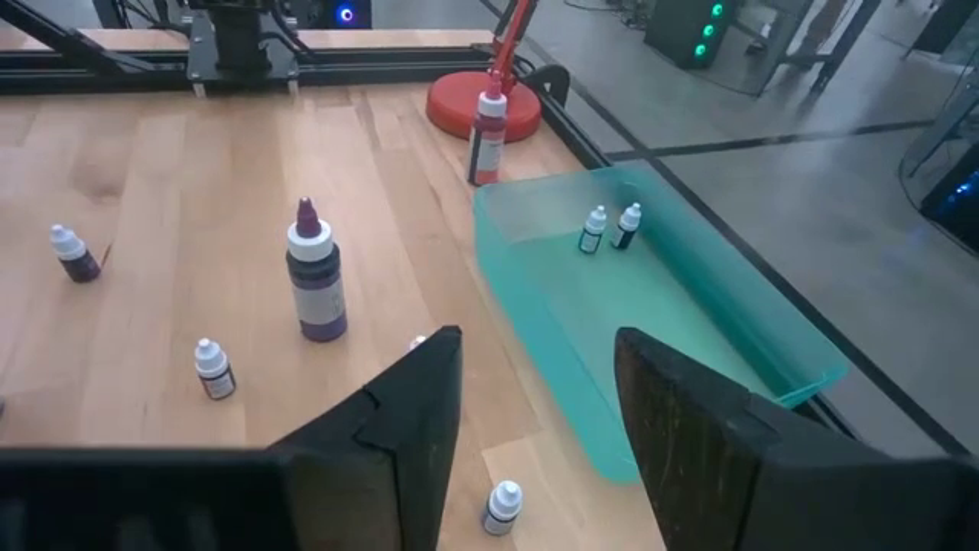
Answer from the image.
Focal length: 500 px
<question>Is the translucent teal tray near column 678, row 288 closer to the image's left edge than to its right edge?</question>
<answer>no</answer>
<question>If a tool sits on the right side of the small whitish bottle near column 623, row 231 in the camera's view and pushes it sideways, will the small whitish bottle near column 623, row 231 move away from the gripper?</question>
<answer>no</answer>
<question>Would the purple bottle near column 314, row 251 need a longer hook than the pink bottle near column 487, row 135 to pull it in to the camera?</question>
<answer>no</answer>
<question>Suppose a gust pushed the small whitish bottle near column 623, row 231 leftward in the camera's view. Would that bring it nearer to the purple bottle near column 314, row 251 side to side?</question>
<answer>yes</answer>
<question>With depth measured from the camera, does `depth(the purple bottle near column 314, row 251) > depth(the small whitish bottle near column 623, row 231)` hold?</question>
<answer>no</answer>
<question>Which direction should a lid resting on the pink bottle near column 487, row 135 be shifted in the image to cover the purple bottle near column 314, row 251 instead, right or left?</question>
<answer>left</answer>
